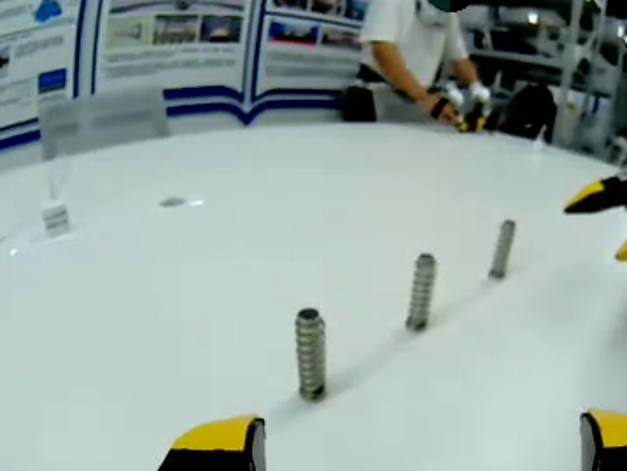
> farther from camera: point <601, 359> than point <256, 0>? True or false?
False.
> Give me the depth of point <181, 84>. Answer in m.
2.000 metres.
> camera to point <310, 217> distance pls
Answer in m.
0.455 metres.
